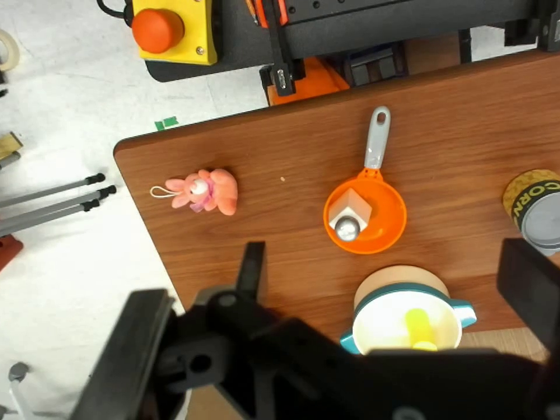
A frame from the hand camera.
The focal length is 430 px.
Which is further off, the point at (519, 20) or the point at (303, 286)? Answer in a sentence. Of the point at (519, 20) and the point at (303, 286), the camera is farther from the point at (303, 286).
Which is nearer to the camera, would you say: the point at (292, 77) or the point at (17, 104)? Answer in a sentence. Between the point at (17, 104) and the point at (292, 77), the nearer to the camera turns out to be the point at (292, 77).
